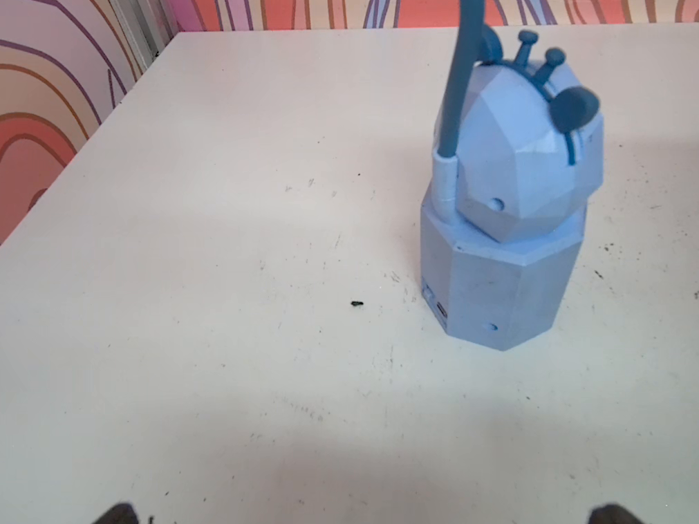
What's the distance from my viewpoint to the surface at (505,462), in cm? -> 16.5
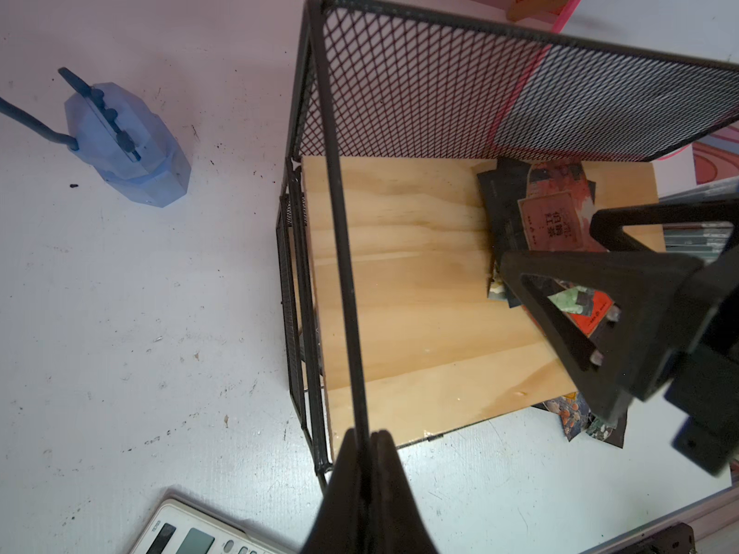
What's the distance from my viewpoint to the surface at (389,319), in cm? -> 16.6
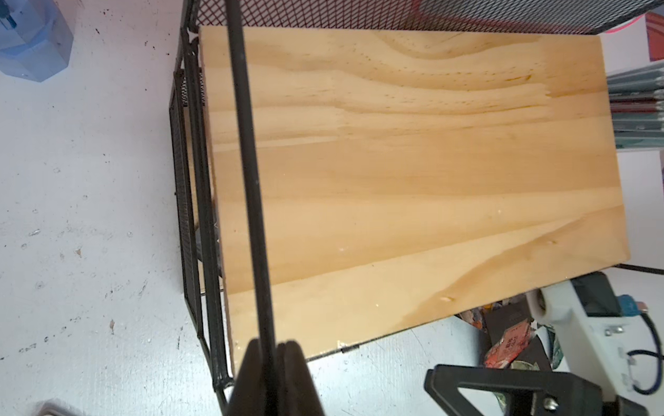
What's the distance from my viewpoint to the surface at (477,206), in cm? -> 22.1
